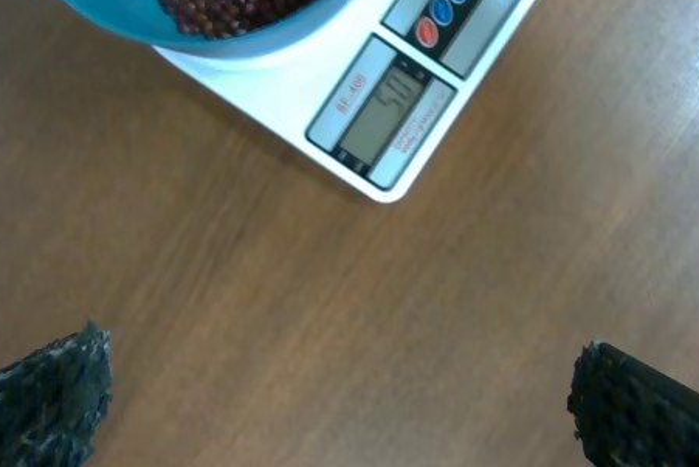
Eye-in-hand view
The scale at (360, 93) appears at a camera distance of 271 millimetres.
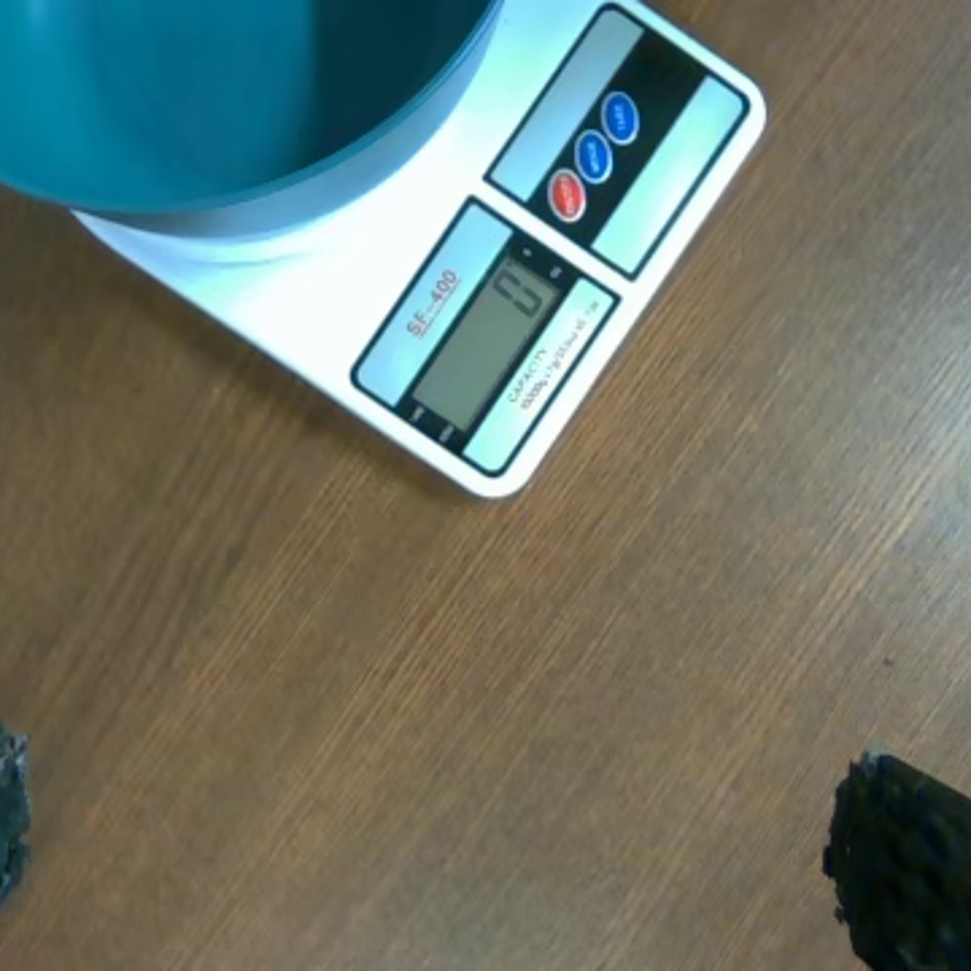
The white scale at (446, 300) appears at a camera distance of 266 millimetres.
